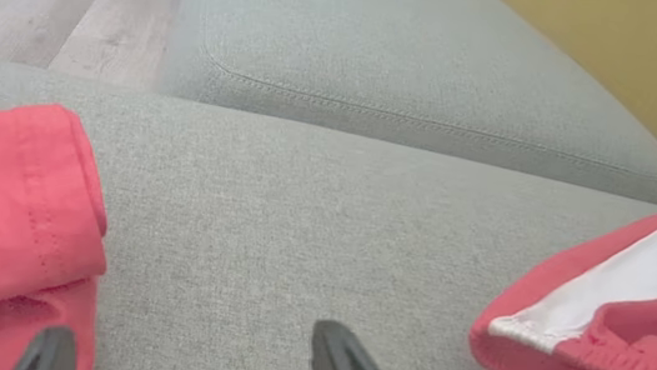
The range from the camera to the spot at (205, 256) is 10.1 inches.
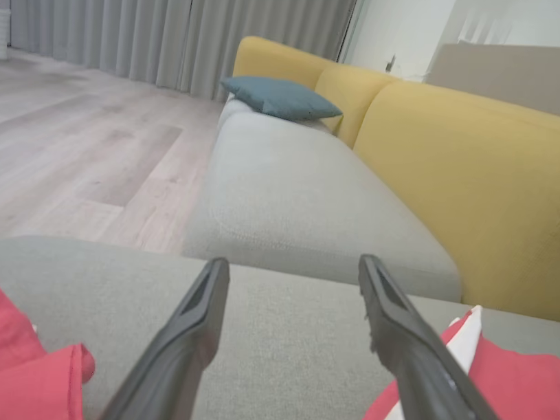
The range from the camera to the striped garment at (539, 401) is 10.5 inches.
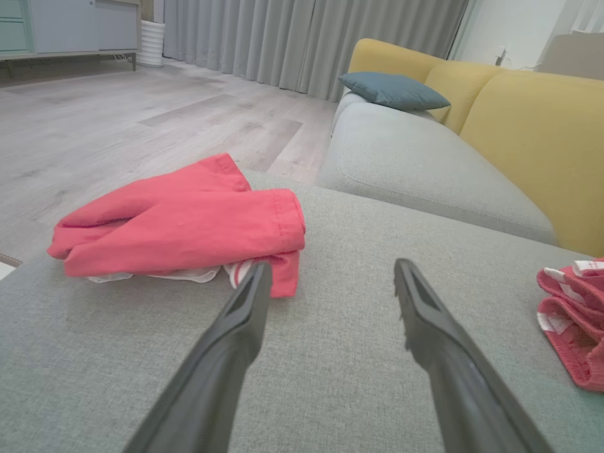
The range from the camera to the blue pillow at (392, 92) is 63.8 inches.
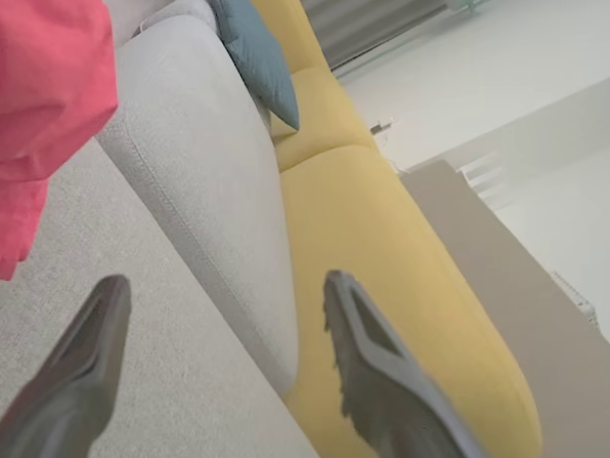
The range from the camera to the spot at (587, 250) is 68.6 inches.
